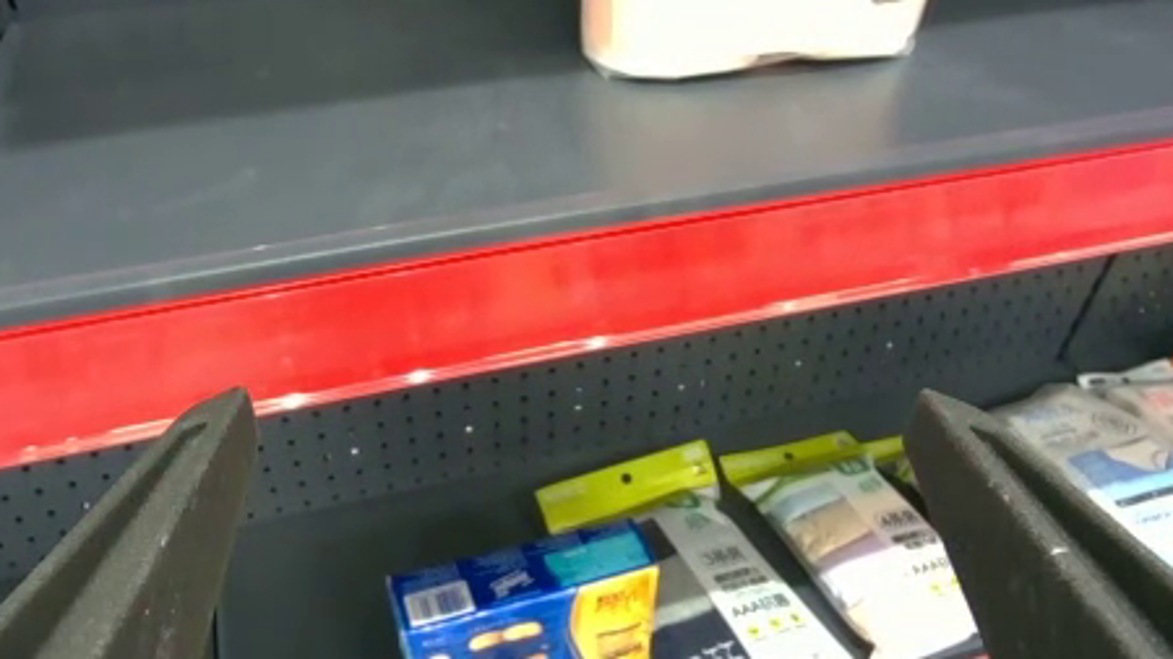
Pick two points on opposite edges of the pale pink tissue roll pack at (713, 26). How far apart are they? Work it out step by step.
Actual size ≈ 15.1 cm
Edges: (582, 26), (916, 26)
Size in the image = 916 - 582 = 334 px
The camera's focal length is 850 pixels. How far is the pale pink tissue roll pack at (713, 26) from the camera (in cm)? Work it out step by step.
Distance from the camera = focal length × actual size / size in the image = 850 × 15.1 / 334 = 38.4 cm
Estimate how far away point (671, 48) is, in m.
0.365
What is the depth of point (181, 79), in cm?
39.4
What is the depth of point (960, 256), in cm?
31.9
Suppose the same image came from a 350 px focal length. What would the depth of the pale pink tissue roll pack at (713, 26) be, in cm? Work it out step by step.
Distance from the camera = focal length × actual size / size in the image = 350 × 15.1 / 334 = 15.8 cm
